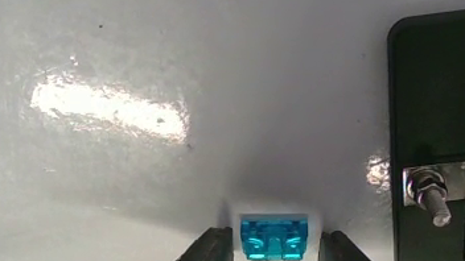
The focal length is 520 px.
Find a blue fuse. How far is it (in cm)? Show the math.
Position in the image: (271, 237)
Endpoints: (243, 245), (305, 245)
Apparent size = 305 - 243 = 62 px
True size ≈ 1.8 cm
Distance = focal length · true size / apparent size = 520 · 1.8 / 62 = 15.1 cm
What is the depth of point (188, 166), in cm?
13.6
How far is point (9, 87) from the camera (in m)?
0.12
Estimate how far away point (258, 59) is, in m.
0.12
